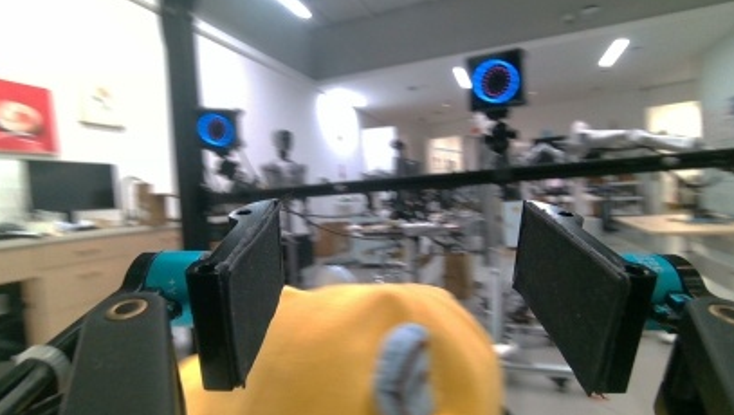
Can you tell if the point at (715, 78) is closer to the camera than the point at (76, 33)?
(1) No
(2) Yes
(1)
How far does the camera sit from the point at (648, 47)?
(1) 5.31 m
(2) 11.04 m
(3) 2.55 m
(1)
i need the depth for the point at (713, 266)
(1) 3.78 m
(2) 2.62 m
(2)
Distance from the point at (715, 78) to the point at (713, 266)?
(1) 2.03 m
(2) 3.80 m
(2)
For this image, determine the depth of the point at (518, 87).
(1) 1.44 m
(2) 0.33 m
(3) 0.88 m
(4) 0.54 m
(3)
